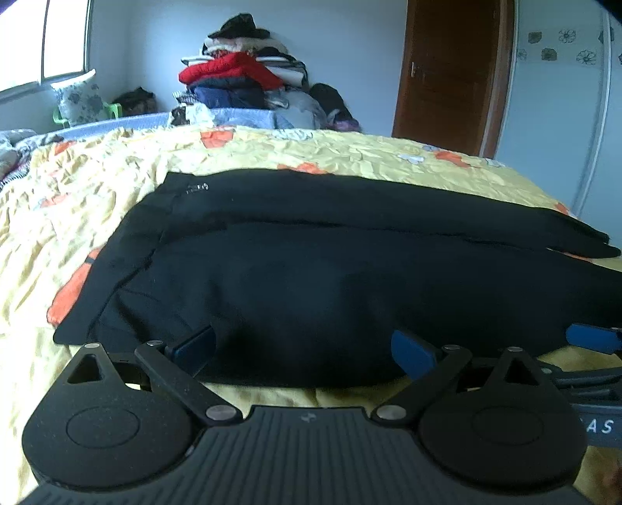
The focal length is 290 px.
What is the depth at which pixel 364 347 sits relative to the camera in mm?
176

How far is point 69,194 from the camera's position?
0.344 m

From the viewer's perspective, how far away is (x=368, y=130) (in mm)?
2411

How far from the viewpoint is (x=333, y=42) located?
196.4 centimetres

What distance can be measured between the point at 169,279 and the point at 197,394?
168 mm

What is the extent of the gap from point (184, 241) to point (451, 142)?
277.9 centimetres

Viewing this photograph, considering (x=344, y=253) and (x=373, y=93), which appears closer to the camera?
(x=344, y=253)

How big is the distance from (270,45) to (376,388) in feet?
8.039

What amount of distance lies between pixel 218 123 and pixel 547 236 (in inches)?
41.36

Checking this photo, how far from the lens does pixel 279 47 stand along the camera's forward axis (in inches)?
75.47

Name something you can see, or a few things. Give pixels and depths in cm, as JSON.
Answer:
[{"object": "brown door", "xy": [450, 74], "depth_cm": 197.4}, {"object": "yellow bedspread", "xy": [97, 202], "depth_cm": 32.3}]

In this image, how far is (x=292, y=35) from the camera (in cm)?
193.8

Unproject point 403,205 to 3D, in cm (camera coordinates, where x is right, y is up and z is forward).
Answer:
(10.6, 6.0, 30.6)

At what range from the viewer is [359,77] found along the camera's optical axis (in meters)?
2.136

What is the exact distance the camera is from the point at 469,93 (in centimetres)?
204.4

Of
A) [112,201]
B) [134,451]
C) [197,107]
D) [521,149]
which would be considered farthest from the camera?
[521,149]

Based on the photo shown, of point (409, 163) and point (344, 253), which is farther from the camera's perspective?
point (409, 163)

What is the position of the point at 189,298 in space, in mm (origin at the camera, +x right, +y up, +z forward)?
(-85, -28, 196)
